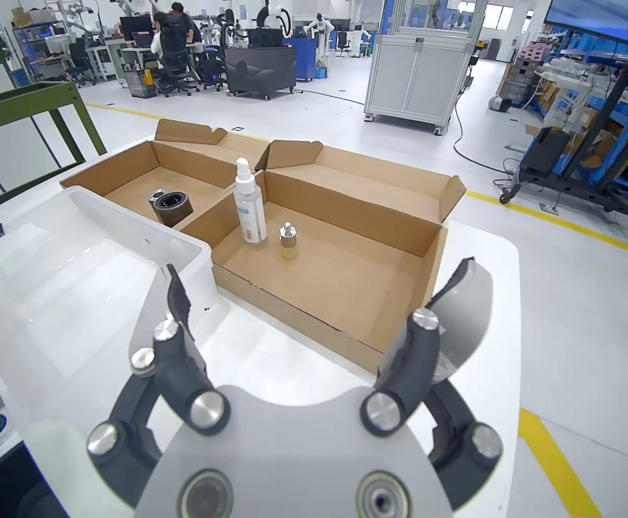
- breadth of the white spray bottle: 3.8 centimeters
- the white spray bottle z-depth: 34.0 centimeters
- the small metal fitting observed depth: 34.9 centimeters
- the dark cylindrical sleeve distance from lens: 35.4 centimeters
